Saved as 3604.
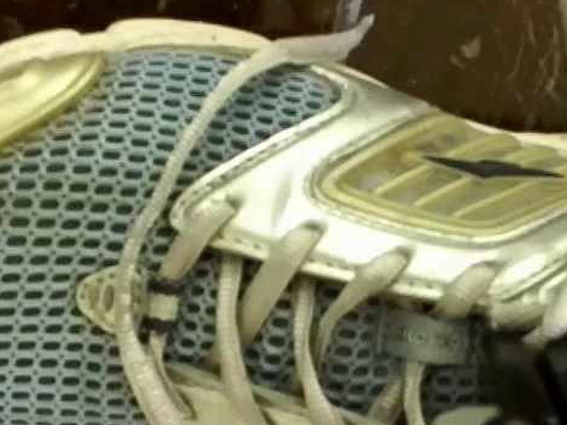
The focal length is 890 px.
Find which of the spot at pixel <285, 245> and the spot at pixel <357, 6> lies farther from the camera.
the spot at pixel <357, 6>
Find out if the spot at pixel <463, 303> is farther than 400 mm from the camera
no
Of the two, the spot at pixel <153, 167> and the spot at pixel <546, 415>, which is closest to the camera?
the spot at pixel <546, 415>
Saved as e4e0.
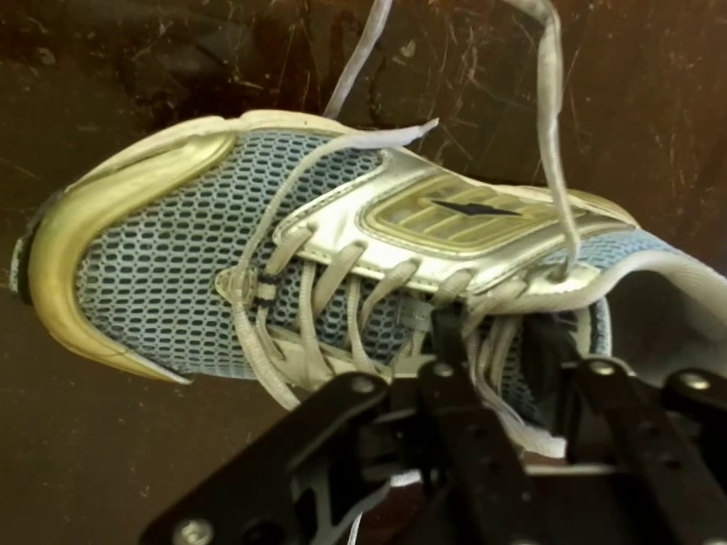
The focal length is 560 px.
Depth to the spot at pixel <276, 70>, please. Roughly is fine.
229 mm
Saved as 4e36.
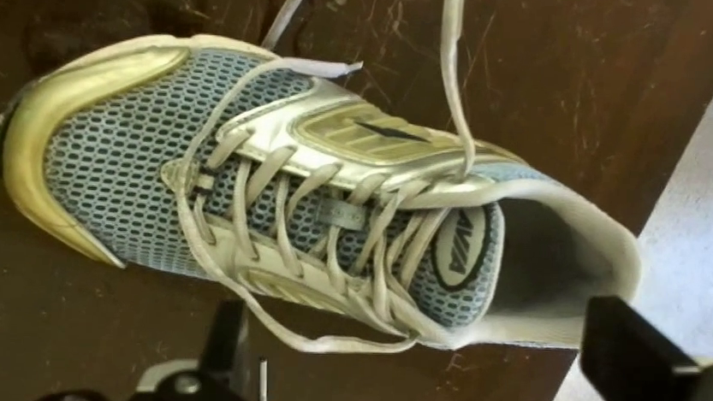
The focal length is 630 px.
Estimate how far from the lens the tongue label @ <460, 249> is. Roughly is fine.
229 mm
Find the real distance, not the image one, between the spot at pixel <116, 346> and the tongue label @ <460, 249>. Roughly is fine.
186 mm
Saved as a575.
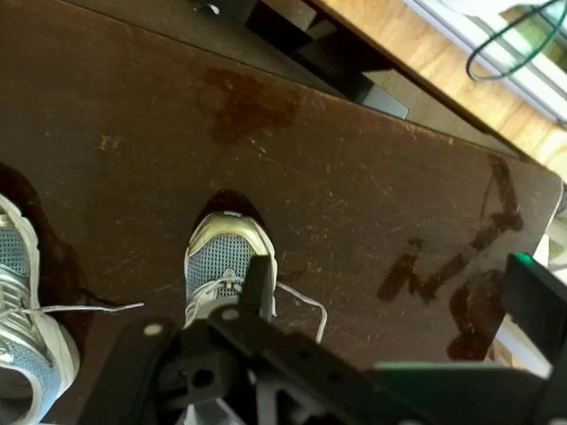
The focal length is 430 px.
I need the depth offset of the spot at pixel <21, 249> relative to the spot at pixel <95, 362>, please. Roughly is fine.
-83 mm
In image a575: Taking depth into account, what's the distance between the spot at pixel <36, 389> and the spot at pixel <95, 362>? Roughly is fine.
82 mm
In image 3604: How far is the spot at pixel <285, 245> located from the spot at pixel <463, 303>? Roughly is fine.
36 mm
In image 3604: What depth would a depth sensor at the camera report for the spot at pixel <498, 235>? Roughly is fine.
173 mm
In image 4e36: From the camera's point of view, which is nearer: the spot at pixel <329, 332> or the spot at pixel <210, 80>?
the spot at pixel <210, 80>
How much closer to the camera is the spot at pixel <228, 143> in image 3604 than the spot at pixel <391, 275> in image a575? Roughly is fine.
369 mm
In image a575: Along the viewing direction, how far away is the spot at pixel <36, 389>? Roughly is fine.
472 mm
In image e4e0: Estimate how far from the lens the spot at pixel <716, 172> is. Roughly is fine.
290 mm
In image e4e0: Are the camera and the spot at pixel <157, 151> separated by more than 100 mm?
yes
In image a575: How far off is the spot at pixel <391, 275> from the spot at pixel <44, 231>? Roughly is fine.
414 mm
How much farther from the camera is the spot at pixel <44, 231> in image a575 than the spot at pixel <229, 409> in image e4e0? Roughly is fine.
226 mm
